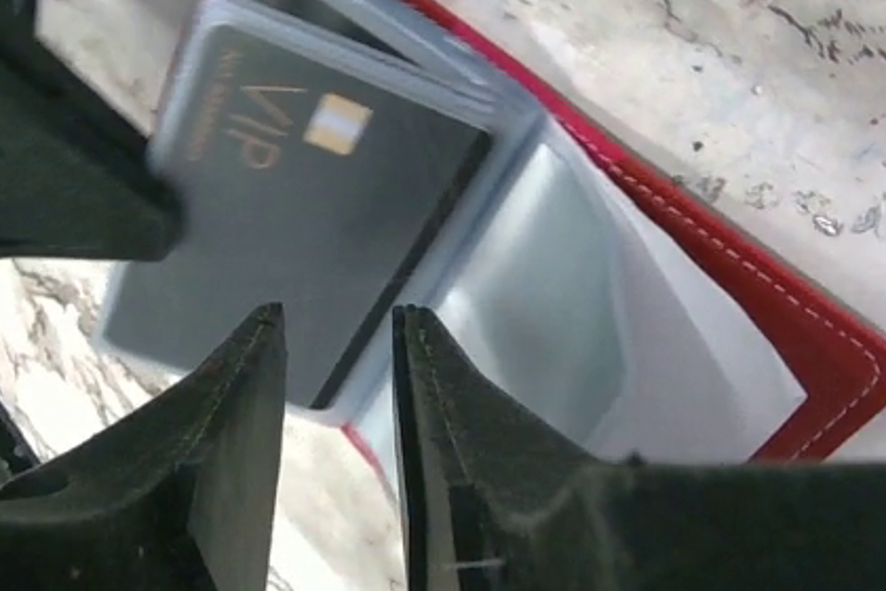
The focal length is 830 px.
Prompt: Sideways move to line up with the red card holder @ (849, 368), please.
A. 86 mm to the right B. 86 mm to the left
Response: A. 86 mm to the right

